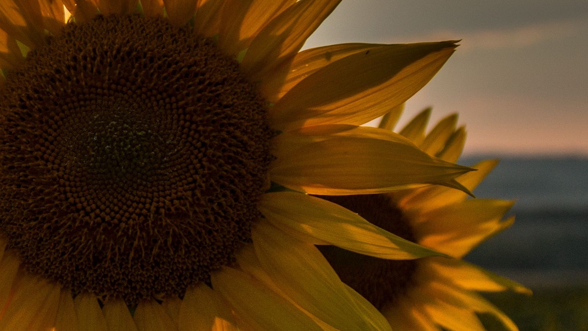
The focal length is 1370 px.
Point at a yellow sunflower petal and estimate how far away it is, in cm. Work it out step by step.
Location: (355, 162)
Endpoints: (275, 157), (465, 167)
Span in pixels = sqrt((465 - 275)^2 + (167 - 157)^2) = 190 px
Physical span ≈ 7.6 cm
Depth = focal length * physical span / span in pixels = 1370 * 7.6 / 190 = 54.8 cm
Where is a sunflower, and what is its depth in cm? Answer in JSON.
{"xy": [125, 163], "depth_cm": 58.7}
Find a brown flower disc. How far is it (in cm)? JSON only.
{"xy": [125, 159], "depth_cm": 58.6}
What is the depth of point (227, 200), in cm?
57.0
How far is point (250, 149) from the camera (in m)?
0.569
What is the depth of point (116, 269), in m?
0.576
